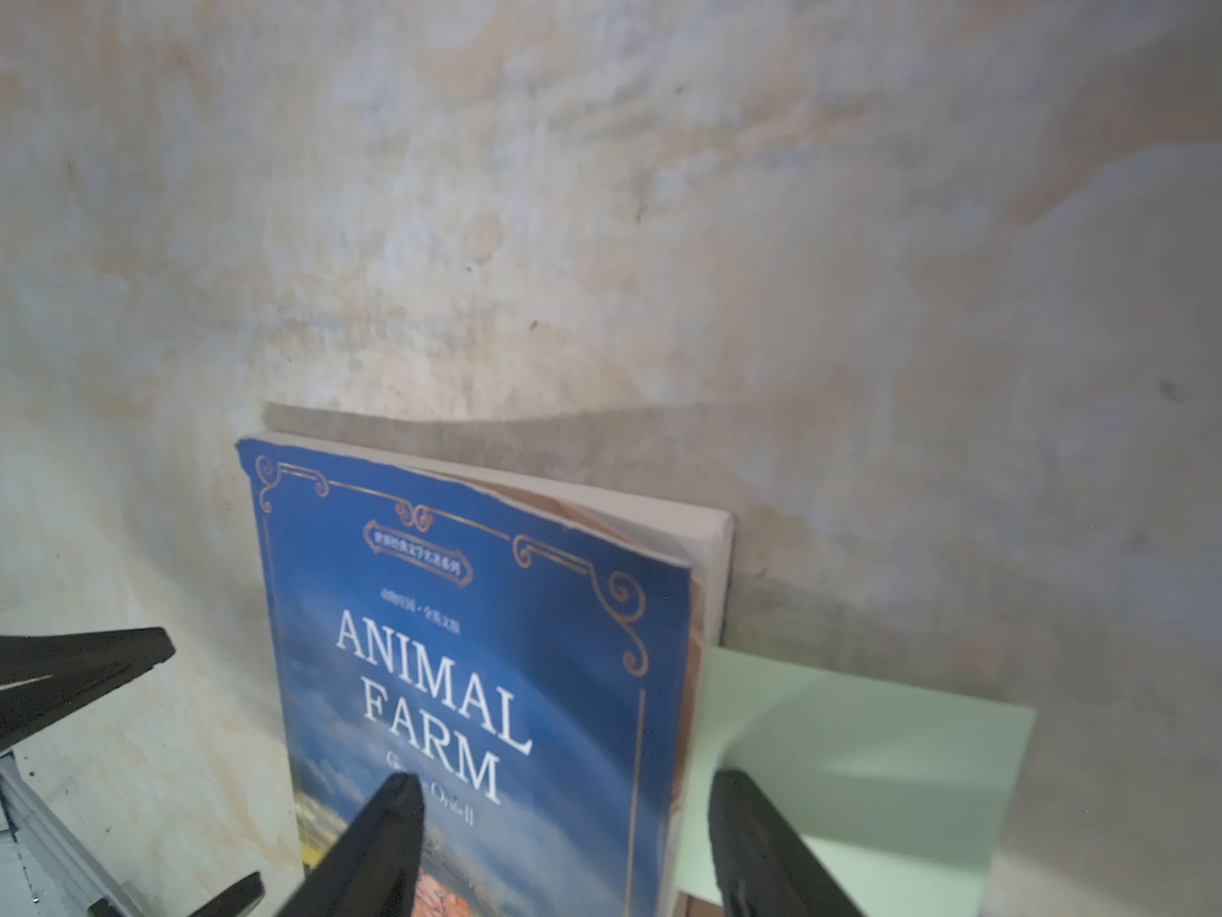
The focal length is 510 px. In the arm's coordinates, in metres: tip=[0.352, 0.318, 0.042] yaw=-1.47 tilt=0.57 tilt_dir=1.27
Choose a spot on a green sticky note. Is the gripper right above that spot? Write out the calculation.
Green sticky note: at (869, 739)
Going straight down, the gripper lands at: (580, 757)
Gap right in the image ~ 0.047 m
Gap up in the image ~ 0.007 m
Image right, in the arm's axes = (cos(yaw), sin(yaw)) = (cos(-1.47), sin(-1.47)) = (0.101, -0.995)
Image up, in the arm's axes = (-sin(yaw), cos(yaw)) = (0.995, 0.101)
Move = gap right * image right + gap up * image up = 0.047 * (0.101, -0.995) + 0.007 * (0.995, 0.101) = (0.012, -0.046) m
Goal = tip + move = (0.352, 0.318) + (0.012, -0.046) = (0.364, 0.272) m
Distance to move = sqrt(0.012**2 + (-0.046)**2) = 0.048 m
Lined up (within 0.02 m)? 0.048 >= 0.02, so no
